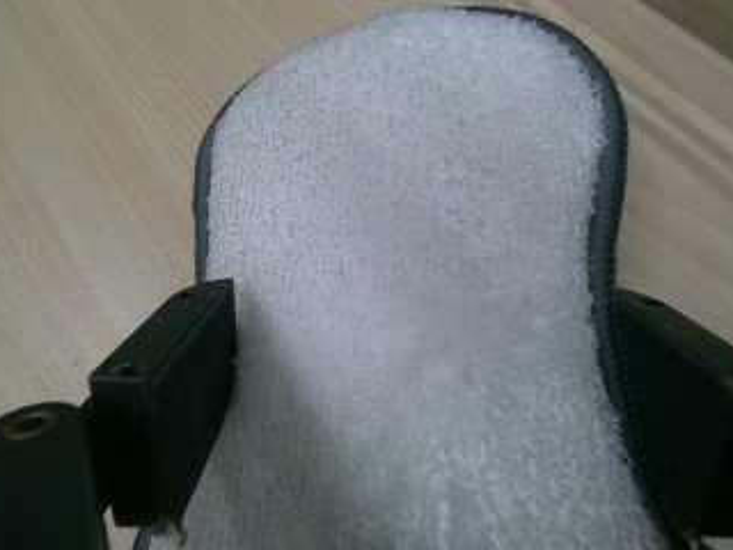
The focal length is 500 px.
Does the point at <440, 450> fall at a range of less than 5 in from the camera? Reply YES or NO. YES.
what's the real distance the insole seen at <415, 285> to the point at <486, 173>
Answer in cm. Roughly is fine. 3 cm.
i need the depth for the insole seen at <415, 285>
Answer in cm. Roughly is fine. 9 cm.
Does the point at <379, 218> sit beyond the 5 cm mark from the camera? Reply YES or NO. YES.
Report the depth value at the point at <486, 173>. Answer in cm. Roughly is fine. 10 cm.
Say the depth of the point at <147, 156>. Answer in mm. 137 mm.
